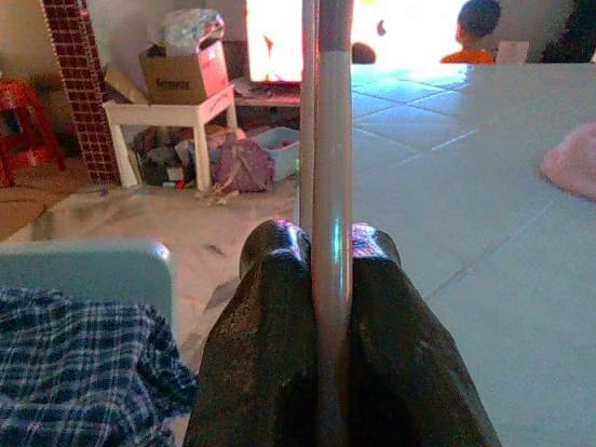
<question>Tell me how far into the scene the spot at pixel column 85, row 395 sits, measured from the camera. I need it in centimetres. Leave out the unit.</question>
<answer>28.3</answer>
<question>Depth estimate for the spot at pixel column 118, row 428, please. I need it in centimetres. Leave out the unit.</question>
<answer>28.3</answer>
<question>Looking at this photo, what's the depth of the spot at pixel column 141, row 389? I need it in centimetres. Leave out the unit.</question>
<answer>32.8</answer>
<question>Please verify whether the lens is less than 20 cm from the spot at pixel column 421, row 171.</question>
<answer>No</answer>
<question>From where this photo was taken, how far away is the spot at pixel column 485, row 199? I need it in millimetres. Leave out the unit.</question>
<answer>310</answer>
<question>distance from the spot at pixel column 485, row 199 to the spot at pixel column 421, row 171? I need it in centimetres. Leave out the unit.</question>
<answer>6.4</answer>
